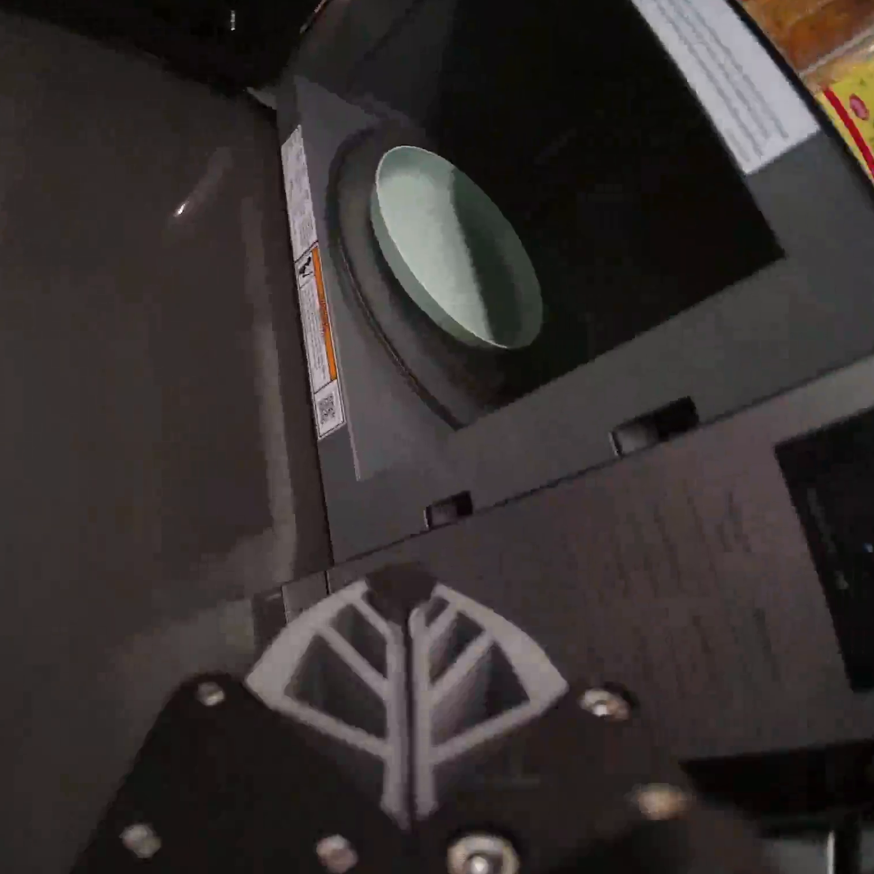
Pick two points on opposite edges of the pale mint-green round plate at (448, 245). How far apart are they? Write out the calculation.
True size: about 18.0 cm
Opposite edges: (379, 161), (528, 343)
Size in the image = sqrt((528 - 379)^2 + (343 - 161)^2) = 235 px
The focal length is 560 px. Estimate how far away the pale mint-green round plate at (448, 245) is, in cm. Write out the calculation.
Distance from the camera = focal length * true size / size in the image = 560 * 18.0 / 235 = 42.9 cm
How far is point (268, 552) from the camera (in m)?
0.311
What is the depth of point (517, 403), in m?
0.239
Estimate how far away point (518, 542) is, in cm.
18.7
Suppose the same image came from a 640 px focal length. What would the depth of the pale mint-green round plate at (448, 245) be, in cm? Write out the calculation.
Distance from the camera = focal length * true size / size in the image = 640 * 18.0 / 235 = 49.0 cm
